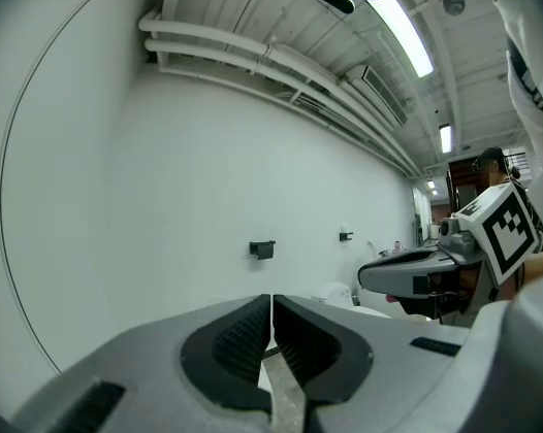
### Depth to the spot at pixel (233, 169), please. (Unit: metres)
about 1.15 metres

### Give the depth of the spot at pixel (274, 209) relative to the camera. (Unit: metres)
about 1.30 metres

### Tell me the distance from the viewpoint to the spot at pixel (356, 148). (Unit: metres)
about 2.18 metres

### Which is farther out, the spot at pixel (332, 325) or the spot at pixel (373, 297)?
the spot at pixel (373, 297)

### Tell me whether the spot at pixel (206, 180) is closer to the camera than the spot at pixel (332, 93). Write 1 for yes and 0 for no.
1

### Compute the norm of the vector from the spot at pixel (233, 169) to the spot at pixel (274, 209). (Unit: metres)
about 0.46 metres

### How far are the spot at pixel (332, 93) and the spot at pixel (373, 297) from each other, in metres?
about 2.16 metres

